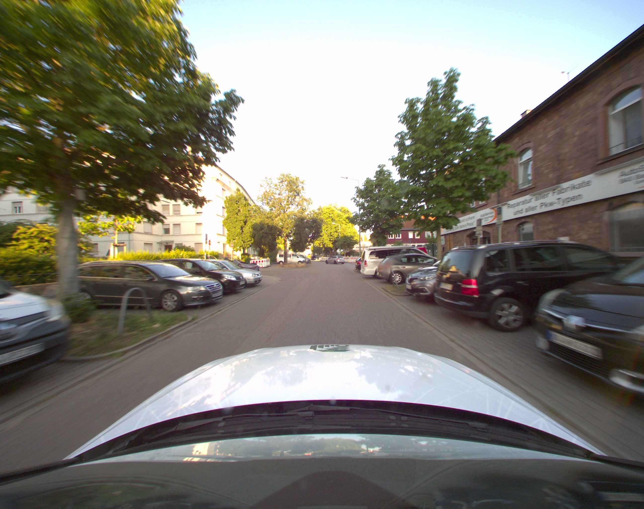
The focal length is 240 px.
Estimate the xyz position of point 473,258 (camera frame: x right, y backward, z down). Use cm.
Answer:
(287, -469, 10)

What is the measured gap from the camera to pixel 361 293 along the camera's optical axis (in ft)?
31.5

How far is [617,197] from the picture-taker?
8.36 metres

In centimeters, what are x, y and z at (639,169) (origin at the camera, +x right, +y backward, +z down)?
(984, -758, -261)

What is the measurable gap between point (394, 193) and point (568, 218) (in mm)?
7633

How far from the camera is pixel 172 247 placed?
122ft

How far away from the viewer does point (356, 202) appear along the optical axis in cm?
2168

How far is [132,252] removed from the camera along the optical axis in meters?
13.4

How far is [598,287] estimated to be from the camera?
9.51 ft

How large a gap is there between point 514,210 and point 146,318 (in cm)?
1671

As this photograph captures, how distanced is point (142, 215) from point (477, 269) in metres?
9.34

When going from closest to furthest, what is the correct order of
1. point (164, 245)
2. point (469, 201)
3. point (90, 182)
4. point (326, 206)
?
point (90, 182) < point (469, 201) < point (164, 245) < point (326, 206)

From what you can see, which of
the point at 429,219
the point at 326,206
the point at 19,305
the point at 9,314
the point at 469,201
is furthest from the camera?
the point at 326,206

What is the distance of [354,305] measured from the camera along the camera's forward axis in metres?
7.27

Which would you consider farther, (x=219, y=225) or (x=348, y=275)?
(x=219, y=225)

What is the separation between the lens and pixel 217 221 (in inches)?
1478

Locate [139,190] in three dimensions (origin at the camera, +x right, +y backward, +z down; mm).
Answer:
(-5473, -7028, -1814)

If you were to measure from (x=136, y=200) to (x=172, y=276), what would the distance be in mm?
2497

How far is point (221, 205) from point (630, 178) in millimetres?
41619

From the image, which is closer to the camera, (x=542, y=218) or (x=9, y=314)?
(x=9, y=314)

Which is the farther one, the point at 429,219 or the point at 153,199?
the point at 429,219

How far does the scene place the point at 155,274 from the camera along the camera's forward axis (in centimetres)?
729

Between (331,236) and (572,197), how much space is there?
5933 centimetres
